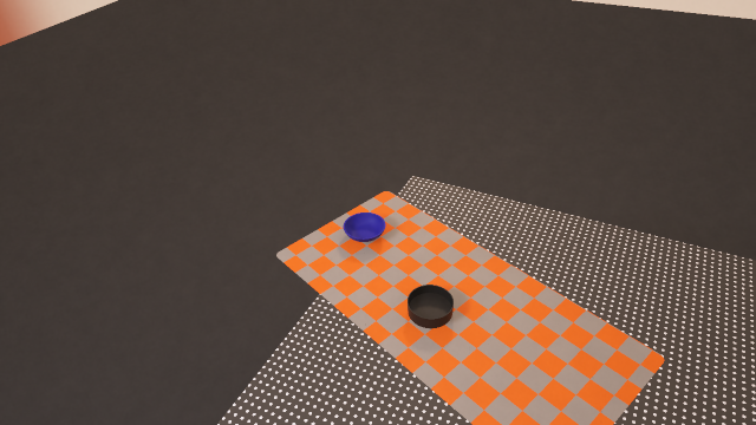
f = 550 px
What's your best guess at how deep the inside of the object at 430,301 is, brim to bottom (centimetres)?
1.7
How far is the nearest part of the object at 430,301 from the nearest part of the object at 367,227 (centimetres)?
14.8
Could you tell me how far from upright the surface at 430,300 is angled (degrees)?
90
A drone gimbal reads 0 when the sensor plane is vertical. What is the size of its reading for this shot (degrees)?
38
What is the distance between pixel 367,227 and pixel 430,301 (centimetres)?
22.5
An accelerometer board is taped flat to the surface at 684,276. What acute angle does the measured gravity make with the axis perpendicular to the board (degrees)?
0
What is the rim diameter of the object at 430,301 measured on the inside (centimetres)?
7.1
